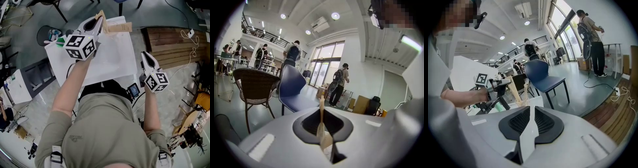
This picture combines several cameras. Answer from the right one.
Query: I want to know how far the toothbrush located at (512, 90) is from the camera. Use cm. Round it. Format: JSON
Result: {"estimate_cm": 29}
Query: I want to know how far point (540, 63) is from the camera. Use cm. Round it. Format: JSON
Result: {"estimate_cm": 86}
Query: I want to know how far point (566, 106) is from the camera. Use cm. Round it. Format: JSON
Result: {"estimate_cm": 64}
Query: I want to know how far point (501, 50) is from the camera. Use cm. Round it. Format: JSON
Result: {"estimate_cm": 529}
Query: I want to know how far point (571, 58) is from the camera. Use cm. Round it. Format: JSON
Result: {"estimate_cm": 267}
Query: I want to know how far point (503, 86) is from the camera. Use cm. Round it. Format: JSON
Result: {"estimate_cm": 28}
